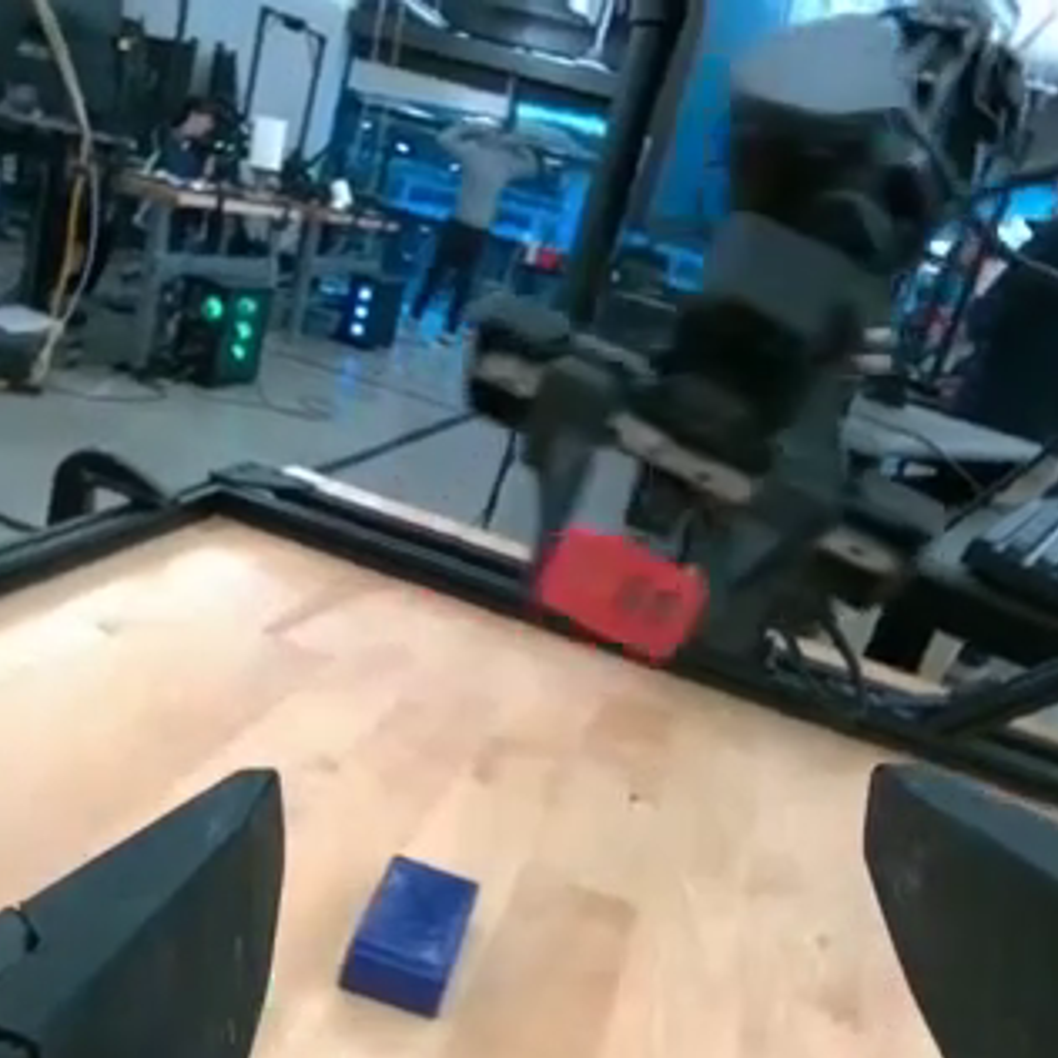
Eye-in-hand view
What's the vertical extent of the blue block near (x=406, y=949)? 0.8 inches
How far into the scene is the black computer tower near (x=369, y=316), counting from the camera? 217.5 inches
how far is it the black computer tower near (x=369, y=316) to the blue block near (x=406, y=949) 214.2 inches
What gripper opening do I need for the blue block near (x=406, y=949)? 1.3 inches
